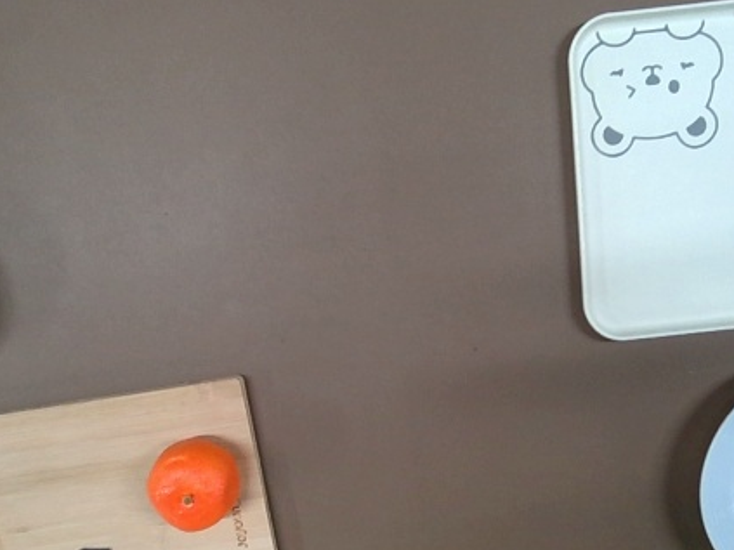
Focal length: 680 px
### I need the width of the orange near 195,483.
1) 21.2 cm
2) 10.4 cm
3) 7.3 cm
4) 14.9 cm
3

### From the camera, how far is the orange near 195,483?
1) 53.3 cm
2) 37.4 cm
1

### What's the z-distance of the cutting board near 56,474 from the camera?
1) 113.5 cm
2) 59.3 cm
2

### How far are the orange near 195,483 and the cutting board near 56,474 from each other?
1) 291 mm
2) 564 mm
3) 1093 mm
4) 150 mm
4

